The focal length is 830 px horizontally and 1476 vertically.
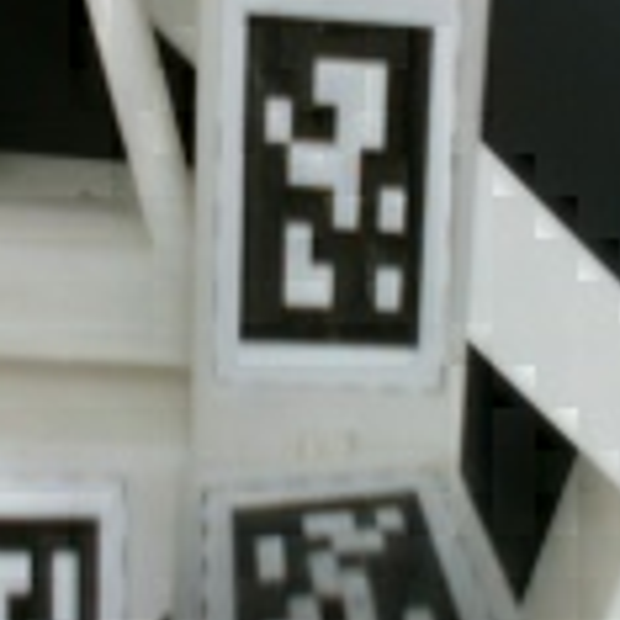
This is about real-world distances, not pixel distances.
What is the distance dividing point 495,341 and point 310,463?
49mm

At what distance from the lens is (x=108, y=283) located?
0.115m

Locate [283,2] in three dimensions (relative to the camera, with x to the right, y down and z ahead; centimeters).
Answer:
(-0.4, -2.7, 13.0)

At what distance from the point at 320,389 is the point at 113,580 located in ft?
0.128

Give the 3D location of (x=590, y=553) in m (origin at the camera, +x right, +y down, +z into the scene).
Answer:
(0.062, 0.030, 0.189)

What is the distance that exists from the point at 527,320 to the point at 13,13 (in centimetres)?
11.4

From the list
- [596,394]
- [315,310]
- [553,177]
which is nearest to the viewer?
[315,310]

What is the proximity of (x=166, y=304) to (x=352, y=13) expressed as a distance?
4.0 cm

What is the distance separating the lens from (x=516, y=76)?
0.190 m

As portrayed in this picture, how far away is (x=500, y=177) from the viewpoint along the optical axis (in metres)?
0.163

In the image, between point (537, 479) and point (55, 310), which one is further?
point (537, 479)

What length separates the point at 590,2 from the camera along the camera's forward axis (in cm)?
19.0

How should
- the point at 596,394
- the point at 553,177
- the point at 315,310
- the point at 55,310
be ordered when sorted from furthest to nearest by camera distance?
the point at 553,177
the point at 596,394
the point at 315,310
the point at 55,310

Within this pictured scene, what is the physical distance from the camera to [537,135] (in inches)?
7.59

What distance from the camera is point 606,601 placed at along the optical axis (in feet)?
0.594

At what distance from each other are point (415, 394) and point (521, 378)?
0.039m

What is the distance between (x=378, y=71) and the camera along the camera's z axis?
133mm

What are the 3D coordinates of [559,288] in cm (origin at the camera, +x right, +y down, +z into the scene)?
(4.9, -0.2, 16.7)

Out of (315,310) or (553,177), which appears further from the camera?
(553,177)

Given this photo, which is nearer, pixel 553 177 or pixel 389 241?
pixel 389 241

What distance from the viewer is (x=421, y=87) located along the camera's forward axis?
13.4 centimetres

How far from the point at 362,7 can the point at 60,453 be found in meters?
0.060

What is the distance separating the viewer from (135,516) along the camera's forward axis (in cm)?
11.2
